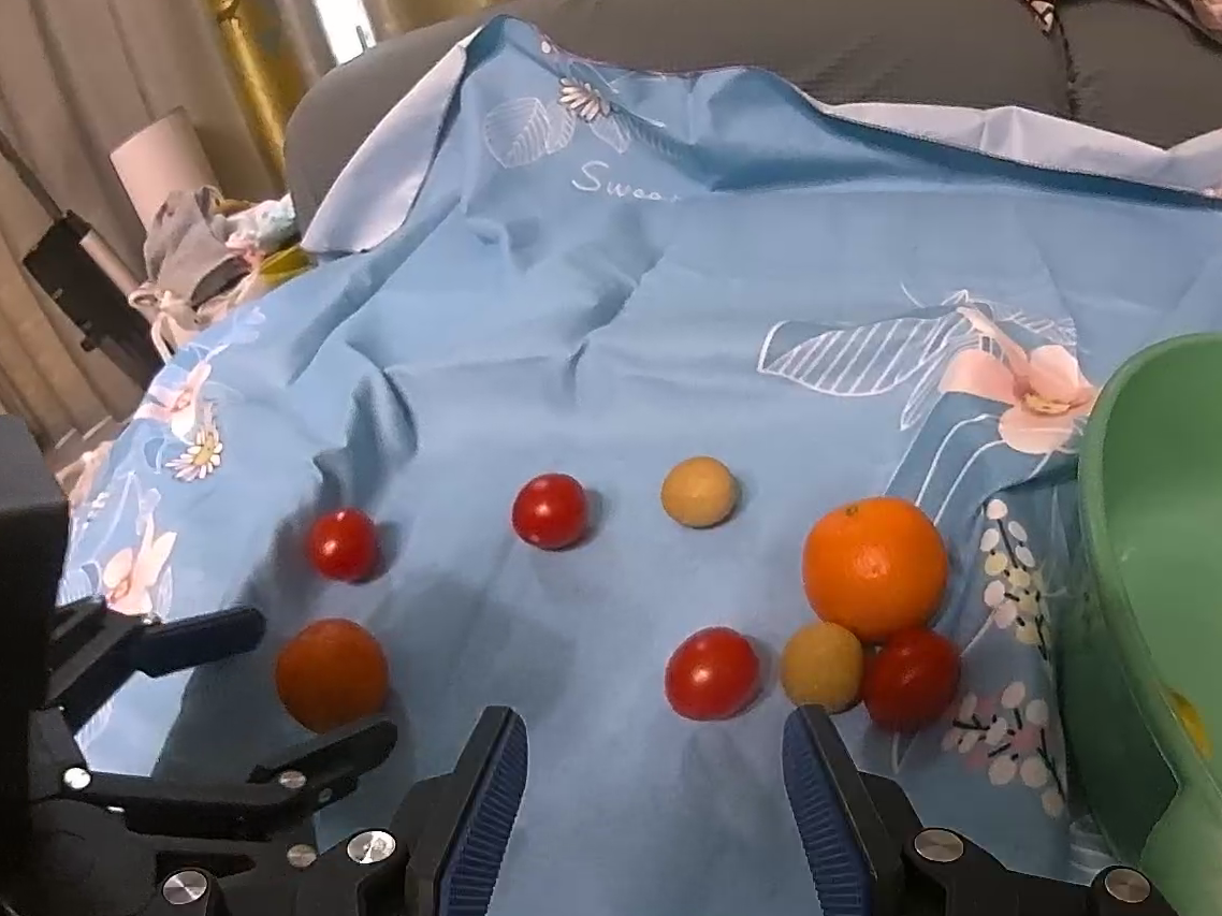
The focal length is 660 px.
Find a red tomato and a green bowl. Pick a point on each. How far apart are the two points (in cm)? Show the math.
Red tomato: pixel (713, 672), depth: about 18.4 cm
Green bowl: pixel (1146, 456), depth: about 17.3 cm
Gap across the image: about 15.9 cm
Depth gap = 18.4 - 17.3 = 1.1 cm
Straight-line distance = sqrt(gap across the image^2 + depth gap^2) = sqrt(15.9^2 + 1.1^2) = 15.9 cm
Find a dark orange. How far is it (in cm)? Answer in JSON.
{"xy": [332, 689], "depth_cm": 19.8}
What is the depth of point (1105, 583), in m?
0.12
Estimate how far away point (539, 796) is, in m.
0.19
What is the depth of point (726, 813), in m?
0.18
